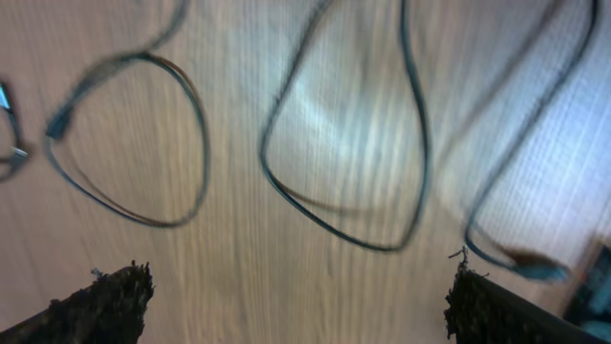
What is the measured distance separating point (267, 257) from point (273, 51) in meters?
0.190

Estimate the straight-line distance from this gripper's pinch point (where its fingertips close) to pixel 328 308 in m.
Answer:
0.245

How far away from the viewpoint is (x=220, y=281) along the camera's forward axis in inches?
13.02

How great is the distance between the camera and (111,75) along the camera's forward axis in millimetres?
259

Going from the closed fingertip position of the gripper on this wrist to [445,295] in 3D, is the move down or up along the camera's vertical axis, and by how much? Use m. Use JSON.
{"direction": "down", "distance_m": 0.079}

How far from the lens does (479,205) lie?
23.9cm

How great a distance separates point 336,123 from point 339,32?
0.210ft

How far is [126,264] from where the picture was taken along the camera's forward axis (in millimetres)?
351

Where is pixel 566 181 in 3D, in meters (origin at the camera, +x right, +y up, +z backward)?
(0.188, -0.008, -0.218)

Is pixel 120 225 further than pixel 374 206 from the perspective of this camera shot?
Yes

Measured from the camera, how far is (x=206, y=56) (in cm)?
23.6

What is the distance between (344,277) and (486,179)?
0.496 ft

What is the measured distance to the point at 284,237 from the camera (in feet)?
0.950

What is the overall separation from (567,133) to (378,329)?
23.7cm

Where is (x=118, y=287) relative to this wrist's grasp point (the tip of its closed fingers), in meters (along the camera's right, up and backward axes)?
(-0.047, 0.005, 0.017)

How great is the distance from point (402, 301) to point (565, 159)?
17.7 centimetres

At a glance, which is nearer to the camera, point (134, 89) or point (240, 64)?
point (240, 64)

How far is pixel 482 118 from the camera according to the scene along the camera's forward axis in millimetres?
213

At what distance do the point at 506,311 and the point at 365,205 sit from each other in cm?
18.8

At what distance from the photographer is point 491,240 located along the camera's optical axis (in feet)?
0.814

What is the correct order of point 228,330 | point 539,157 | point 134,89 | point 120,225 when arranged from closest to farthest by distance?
point 539,157 < point 134,89 < point 120,225 < point 228,330

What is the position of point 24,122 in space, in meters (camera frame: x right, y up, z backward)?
(-0.271, 0.046, -0.298)

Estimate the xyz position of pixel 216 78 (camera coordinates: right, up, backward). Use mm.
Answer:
(-68, 71, -241)

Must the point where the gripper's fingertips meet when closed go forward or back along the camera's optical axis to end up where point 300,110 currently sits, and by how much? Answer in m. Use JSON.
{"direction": "forward", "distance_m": 0.143}

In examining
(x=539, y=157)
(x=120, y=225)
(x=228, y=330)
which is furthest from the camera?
(x=228, y=330)

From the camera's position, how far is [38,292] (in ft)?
1.351

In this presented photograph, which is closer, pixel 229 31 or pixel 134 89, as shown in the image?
pixel 229 31
